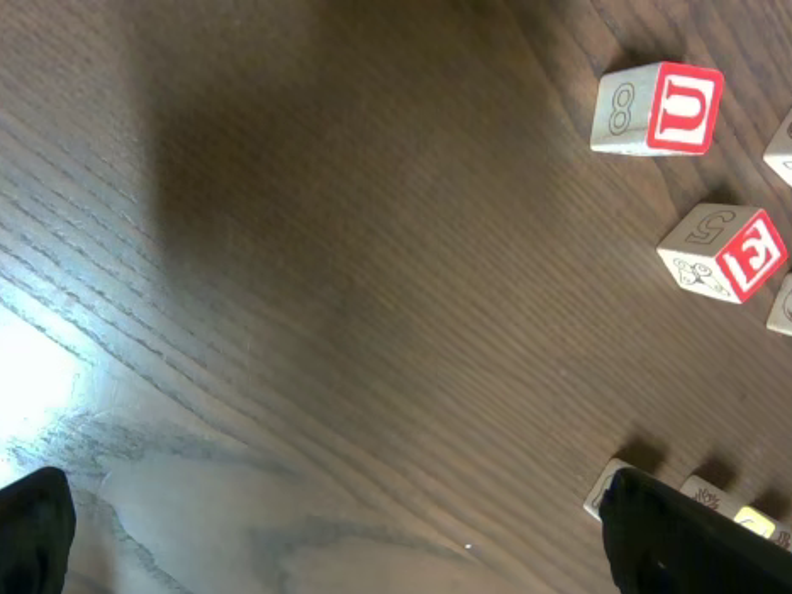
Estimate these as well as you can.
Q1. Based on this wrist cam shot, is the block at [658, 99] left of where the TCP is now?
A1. Nope.

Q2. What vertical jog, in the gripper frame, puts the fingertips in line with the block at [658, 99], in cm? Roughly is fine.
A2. Up by 5 cm.

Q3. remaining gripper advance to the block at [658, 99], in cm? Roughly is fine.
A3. 14 cm.

